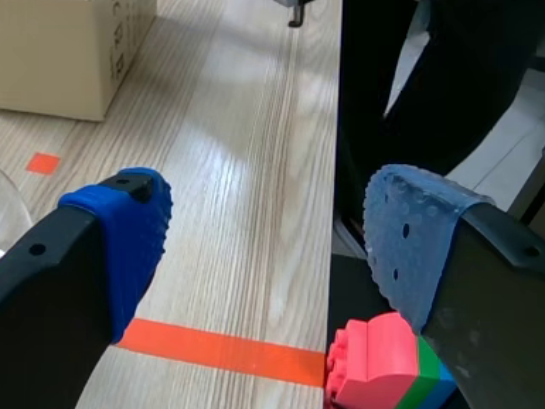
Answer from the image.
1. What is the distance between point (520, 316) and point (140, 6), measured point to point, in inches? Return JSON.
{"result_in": 17.5}
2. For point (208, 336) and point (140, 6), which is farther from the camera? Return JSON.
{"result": "point (140, 6)"}
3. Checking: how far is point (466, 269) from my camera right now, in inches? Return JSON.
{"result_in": 4.2}
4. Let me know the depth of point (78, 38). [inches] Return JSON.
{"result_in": 14.4}
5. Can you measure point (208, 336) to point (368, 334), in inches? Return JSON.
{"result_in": 3.4}
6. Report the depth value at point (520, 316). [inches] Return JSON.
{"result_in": 3.7}
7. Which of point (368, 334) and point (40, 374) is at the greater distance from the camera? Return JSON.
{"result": "point (368, 334)"}
